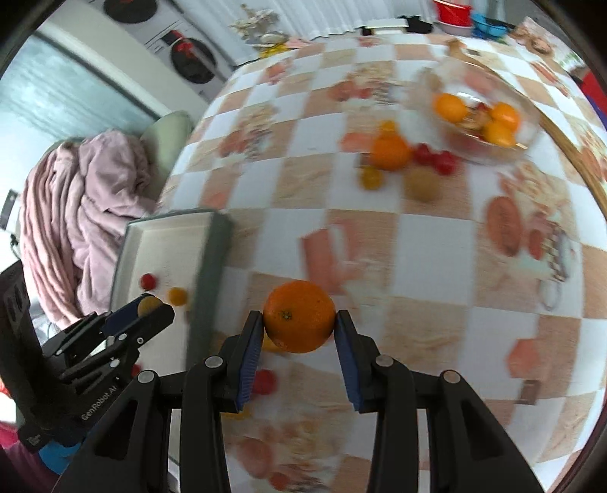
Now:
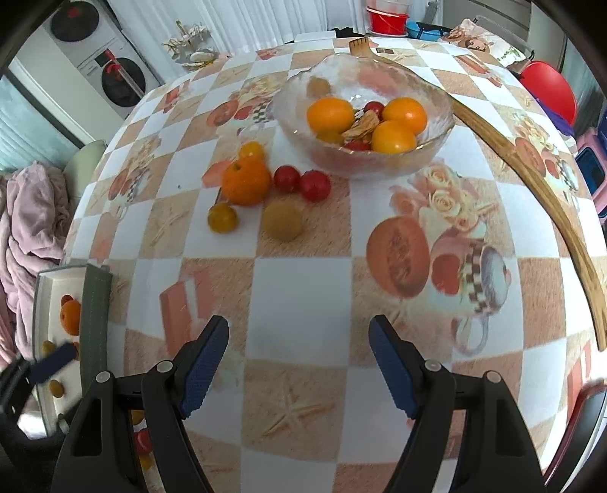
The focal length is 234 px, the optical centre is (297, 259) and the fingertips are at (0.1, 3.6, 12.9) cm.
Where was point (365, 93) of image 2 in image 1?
[470, 92]
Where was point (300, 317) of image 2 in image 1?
[436, 263]
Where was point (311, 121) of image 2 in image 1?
[439, 110]
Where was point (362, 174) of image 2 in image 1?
[479, 159]
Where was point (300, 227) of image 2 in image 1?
[436, 193]
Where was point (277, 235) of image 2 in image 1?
[418, 197]
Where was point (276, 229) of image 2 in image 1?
[417, 192]
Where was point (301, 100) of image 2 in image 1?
[426, 91]
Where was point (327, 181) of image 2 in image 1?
[453, 160]
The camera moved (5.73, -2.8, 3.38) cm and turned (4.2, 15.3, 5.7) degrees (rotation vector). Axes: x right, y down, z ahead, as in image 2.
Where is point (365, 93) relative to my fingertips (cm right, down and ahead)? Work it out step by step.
Same point in image 1: (470, 92)
Lens distortion: too large to triangulate
Depth by eye ≈ 17.3 cm
Right of the camera ≈ 6.4 cm
Down from the camera ≈ -15.7 cm
From the fingertips = (right, down, depth) - fingertips = (6.4, -15.7, 17.3) - (0.1, 3.6, 12.9) = (6.3, -19.3, 4.4) cm
Between the fingers? no
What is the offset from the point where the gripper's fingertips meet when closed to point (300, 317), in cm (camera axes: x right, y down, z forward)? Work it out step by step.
Same point in image 1: (436, 263)
Lens distortion: too large to triangulate
Depth by eye ≈ 13.6 cm
Right of the camera = (x - centre x) * depth / focal length = (300 - 297) * 13.6 / 234 = 0.2 cm
Down from the camera = (y - centre y) * depth / focal length = (317 - 259) * 13.6 / 234 = 3.4 cm
From the fingertips = (right, down, depth) - fingertips = (0.2, 3.4, 13.6) - (0.1, 3.6, 12.9) = (0.1, -0.2, 0.7) cm
Between the fingers? maybe
